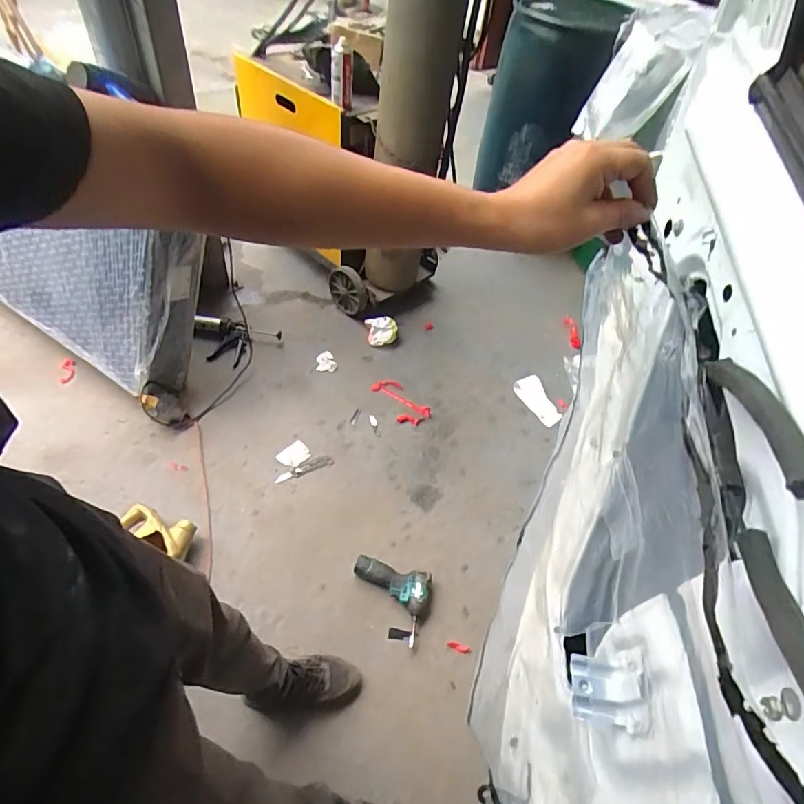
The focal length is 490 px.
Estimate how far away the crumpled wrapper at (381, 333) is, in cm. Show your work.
Endpoints: (366, 326), (397, 326)
True span ≈ 12.3 cm
Span in the image = 397 − 366 = 31 px
Depth = focal length × true span ÷ span in the image = 490 × 12.3 ÷ 31 = 194.4 cm
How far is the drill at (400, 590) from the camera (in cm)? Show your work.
Endpoints: (353, 573), (432, 594)
True span ≈ 21.2 cm
Span in the image = √((432 − 353)² + (594 − 573)²) = 82 px
Depth = focal length × true span ÷ span in the image = 490 × 21.2 ÷ 82 = 126.7 cm
